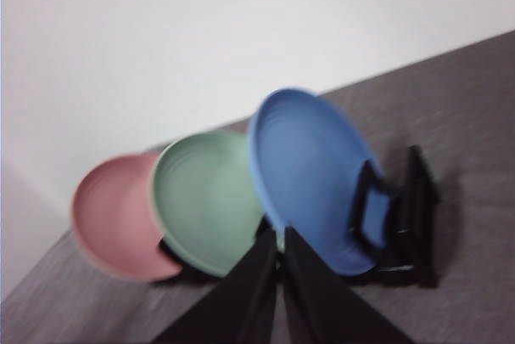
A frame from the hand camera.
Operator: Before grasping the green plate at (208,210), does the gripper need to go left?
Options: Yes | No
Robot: Yes
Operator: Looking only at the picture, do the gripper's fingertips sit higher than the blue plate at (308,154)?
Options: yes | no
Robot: no
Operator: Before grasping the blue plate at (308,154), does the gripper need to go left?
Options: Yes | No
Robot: No
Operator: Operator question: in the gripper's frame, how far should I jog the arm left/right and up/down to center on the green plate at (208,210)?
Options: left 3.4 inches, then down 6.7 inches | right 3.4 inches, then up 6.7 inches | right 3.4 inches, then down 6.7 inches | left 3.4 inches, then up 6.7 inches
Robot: left 3.4 inches, then down 6.7 inches
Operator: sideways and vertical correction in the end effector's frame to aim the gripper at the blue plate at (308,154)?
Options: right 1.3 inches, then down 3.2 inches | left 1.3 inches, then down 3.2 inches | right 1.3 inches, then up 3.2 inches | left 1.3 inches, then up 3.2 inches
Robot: right 1.3 inches, then down 3.2 inches
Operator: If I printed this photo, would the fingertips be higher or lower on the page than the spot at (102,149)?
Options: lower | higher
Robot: lower
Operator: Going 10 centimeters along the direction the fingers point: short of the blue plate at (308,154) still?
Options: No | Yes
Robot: Yes
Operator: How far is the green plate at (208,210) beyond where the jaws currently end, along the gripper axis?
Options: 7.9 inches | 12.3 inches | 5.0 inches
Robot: 12.3 inches
